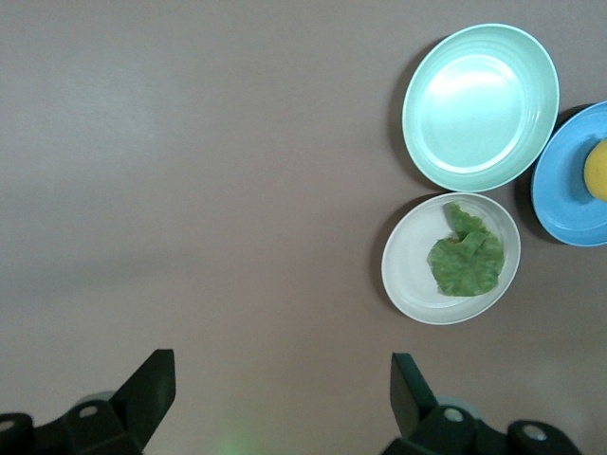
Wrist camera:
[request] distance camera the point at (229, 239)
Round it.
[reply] The depth is 50 centimeters.
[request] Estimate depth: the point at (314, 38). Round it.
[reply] The camera is 43 centimeters from the point at (314, 38).
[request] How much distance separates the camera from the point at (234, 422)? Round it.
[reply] 60 centimeters, roughly.
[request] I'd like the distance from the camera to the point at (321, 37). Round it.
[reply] Somewhere near 43 centimeters.
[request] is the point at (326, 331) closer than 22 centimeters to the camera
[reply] no
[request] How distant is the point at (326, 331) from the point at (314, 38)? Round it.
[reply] About 40 centimeters apart.
